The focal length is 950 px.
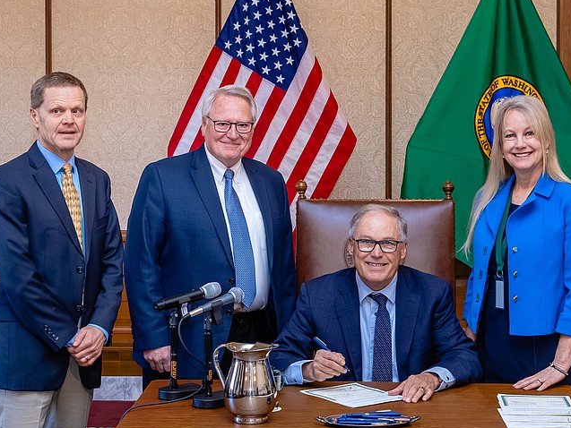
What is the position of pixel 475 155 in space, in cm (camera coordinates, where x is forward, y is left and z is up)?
(481, -97, 30)

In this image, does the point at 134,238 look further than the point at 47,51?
No

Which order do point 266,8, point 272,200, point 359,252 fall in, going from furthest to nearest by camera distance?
1. point 266,8
2. point 272,200
3. point 359,252

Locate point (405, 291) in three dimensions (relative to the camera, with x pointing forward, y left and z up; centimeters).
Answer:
(275, -35, -23)

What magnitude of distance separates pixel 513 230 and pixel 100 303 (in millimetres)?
1274

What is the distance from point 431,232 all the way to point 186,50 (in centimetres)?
262

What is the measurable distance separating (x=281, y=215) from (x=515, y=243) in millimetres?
813

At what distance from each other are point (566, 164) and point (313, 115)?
133cm

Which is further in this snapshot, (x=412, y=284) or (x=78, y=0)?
(x=78, y=0)

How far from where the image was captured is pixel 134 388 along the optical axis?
18.0 feet

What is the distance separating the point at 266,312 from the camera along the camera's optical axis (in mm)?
3171

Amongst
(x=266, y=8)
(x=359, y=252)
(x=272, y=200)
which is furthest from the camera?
(x=266, y=8)

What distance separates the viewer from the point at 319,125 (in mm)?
5002

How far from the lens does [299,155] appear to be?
501 centimetres

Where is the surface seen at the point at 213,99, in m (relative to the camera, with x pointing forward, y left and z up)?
(3.04, 0.23, 0.36)

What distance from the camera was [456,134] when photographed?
4.85 metres

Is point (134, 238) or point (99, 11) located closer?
point (134, 238)

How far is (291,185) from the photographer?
5.01 m

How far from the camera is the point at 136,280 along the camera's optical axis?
3063 millimetres

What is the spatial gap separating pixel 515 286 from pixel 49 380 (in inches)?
55.3

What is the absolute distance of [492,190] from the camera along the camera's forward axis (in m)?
2.92

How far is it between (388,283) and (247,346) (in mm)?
601

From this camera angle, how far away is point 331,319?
274 cm
